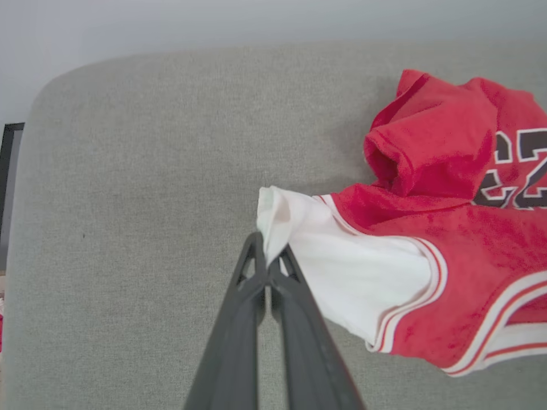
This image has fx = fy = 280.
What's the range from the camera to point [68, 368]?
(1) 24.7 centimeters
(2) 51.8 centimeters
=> (1) 24.7 centimeters
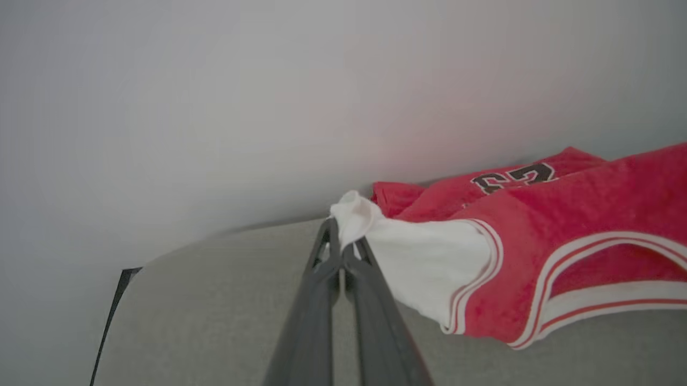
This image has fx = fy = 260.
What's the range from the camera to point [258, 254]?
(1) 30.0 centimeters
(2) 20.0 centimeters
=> (1) 30.0 centimeters
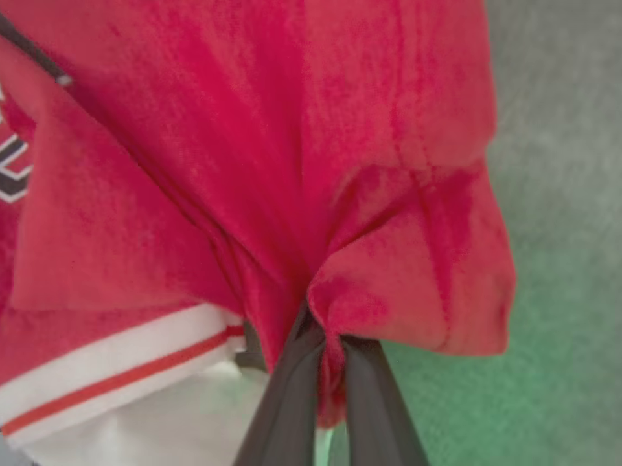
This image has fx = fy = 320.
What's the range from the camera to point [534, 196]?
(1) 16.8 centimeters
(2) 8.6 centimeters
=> (2) 8.6 centimeters
